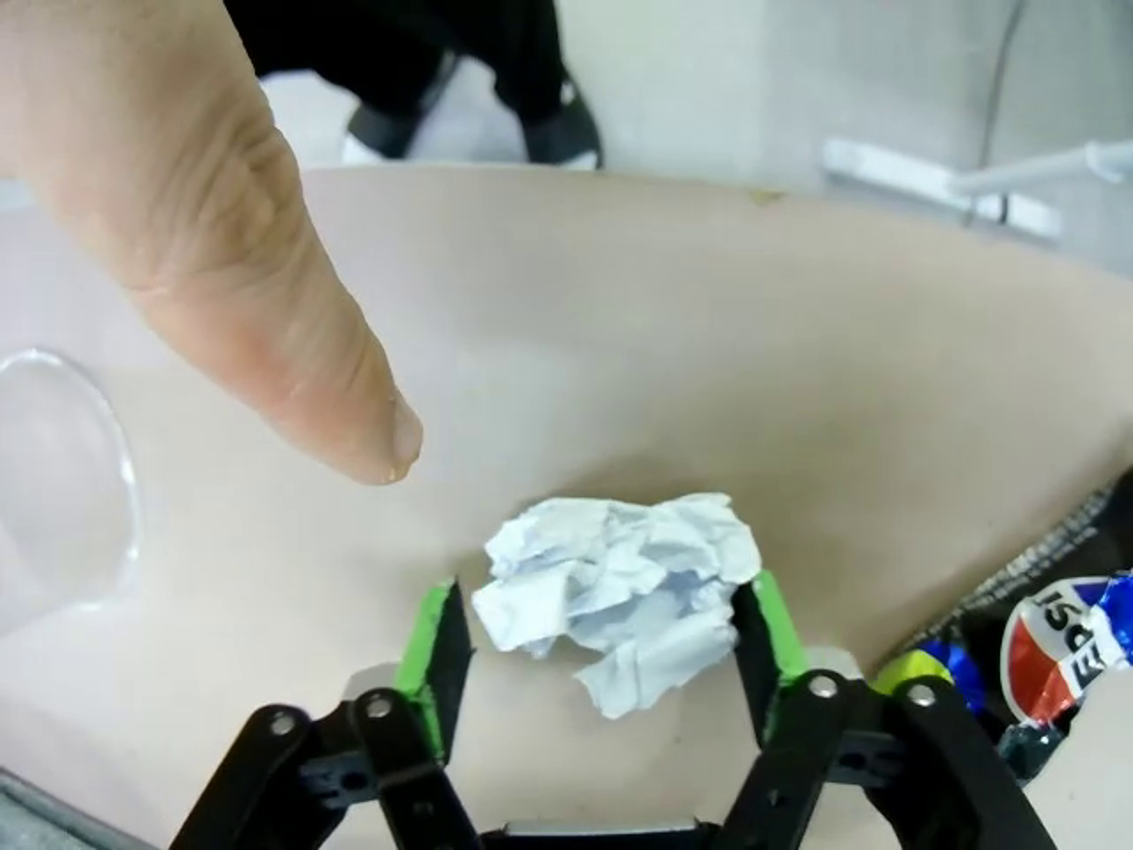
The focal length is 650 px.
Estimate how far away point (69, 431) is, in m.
0.162
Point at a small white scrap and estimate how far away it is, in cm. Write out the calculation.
Position in the image: (631, 579)
Opposite edges: (477, 611), (730, 604)
Apparent size = √((730 − 477)² + (611 − 604)²) = 253 px
Actual size ≈ 5.3 cm
Depth = focal length × actual size ÷ apparent size = 650 × 5.3 ÷ 253 = 13.6 cm
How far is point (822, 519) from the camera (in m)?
0.148
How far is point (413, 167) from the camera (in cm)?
13.7
